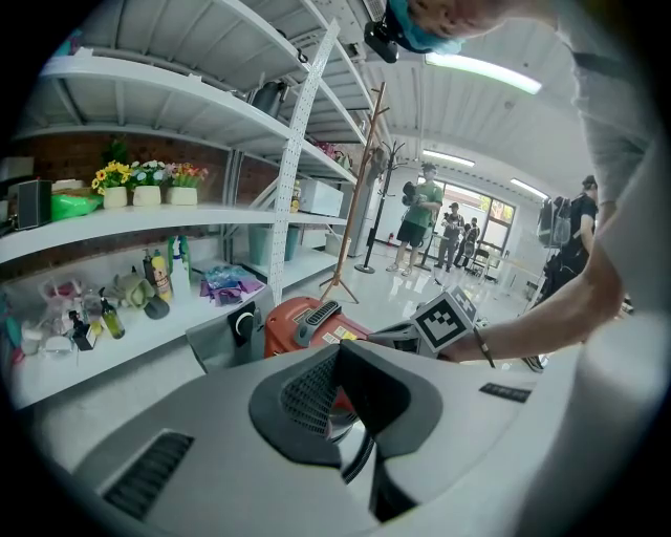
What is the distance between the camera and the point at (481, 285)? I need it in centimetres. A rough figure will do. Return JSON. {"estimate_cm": 297}
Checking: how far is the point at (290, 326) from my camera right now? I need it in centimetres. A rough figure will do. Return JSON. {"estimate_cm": 31}
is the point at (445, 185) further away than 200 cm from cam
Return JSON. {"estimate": true}
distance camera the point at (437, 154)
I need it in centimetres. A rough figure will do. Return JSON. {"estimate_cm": 270}
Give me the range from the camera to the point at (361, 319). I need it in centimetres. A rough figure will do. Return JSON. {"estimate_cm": 109}
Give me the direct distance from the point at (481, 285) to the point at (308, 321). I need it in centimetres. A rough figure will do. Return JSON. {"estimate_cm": 435}
